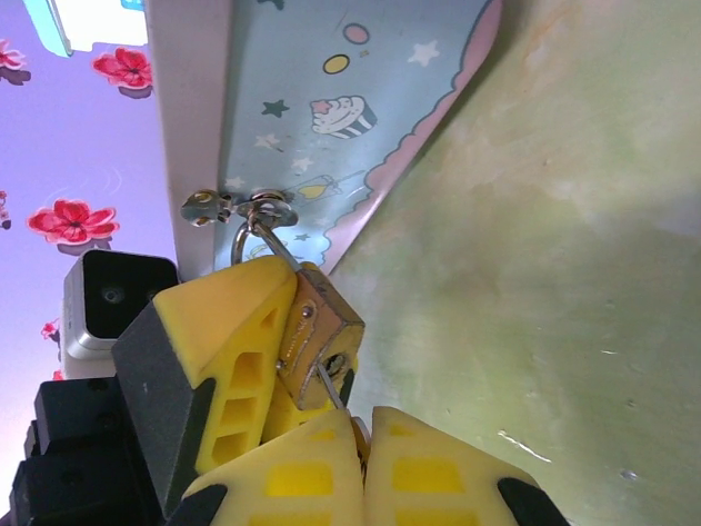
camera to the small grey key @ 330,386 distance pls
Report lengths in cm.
approx. 11.5 centimeters
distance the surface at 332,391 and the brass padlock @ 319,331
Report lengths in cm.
approx. 1.8 centimeters
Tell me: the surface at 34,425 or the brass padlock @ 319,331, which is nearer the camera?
the brass padlock @ 319,331
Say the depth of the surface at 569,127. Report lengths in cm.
approx. 9.2 centimeters
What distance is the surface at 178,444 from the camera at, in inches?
approx. 4.2 inches
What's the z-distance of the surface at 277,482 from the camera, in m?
approx. 0.071 meters
